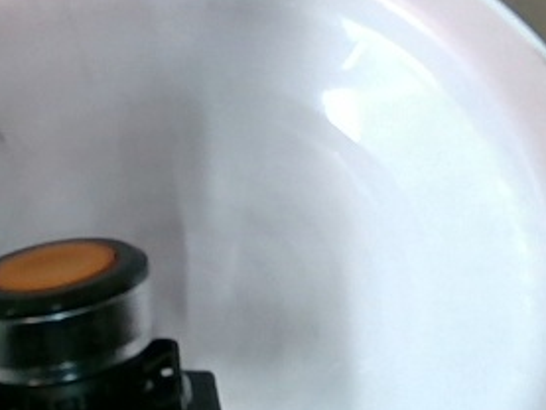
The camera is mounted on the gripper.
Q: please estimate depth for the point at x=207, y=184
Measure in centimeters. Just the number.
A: 16.2
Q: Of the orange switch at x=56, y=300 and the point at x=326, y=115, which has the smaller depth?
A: orange switch at x=56, y=300
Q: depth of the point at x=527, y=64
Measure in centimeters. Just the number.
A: 14.9
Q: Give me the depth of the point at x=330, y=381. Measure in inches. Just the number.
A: 7.0
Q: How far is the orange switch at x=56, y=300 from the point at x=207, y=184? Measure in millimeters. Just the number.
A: 46
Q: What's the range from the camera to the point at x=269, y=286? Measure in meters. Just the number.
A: 0.170
